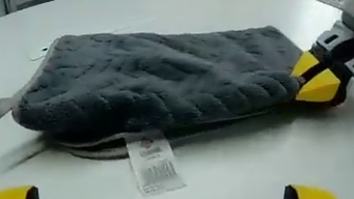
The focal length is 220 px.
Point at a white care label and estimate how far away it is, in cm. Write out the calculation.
Position in the image: (154, 164)
Endpoints: (132, 169), (173, 154)
Size in the image = sqrt((173 - 132)**2 + (169 - 154)**2) = 44 px
Actual size ~ 3.3 cm
Depth = focal length * actual size / size in the image = 220 * 3.3 / 44 = 16.5 cm
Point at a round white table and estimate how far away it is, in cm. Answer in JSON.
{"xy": [239, 186], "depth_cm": 13.4}
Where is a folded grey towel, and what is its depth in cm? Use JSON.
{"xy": [161, 78], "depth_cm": 19.4}
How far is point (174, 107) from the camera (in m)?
0.160
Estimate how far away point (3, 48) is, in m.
0.373
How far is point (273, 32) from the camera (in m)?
0.300
